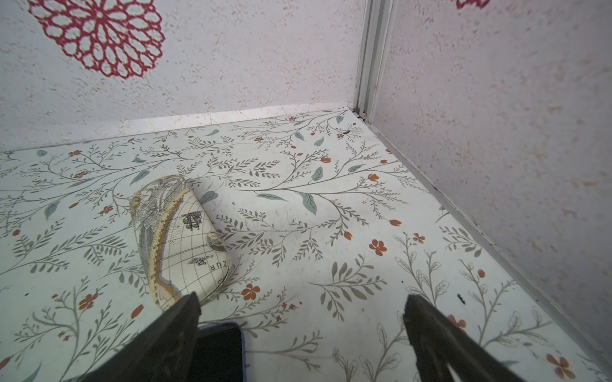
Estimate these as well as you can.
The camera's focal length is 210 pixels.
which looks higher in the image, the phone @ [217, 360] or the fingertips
the fingertips
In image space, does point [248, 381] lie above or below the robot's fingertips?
below
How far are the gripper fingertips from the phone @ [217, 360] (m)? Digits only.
0.106
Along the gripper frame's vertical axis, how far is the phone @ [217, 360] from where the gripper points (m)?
0.083 down
